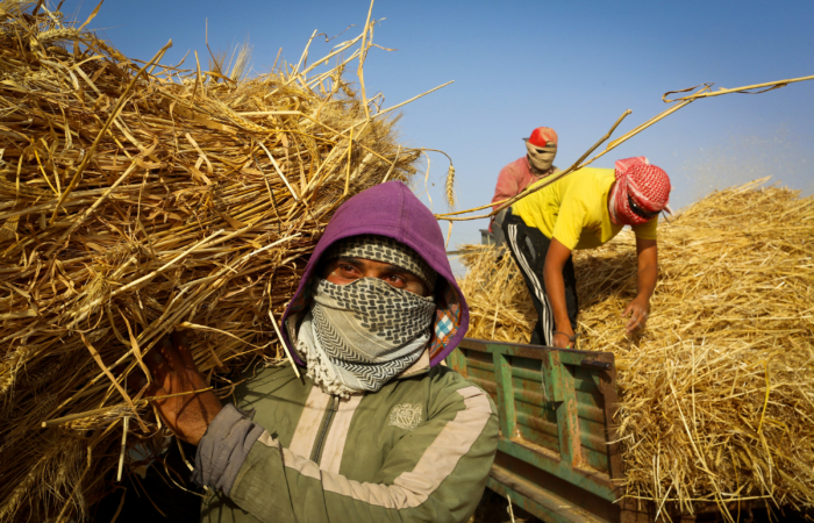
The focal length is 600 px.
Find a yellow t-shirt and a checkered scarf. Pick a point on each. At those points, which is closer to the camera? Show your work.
Yellow t-shirt: pixel (577, 210), depth ≈ 226.4 cm
Checkered scarf: pixel (363, 334), depth ≈ 121.5 cm
Depths: 121.5 < 226.4
Closer: checkered scarf
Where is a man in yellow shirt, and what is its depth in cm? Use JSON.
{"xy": [584, 227], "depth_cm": 237.1}
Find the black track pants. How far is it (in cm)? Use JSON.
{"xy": [533, 276], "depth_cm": 255.0}
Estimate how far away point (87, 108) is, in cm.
106.0
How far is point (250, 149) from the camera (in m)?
1.185
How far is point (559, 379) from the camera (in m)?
1.951
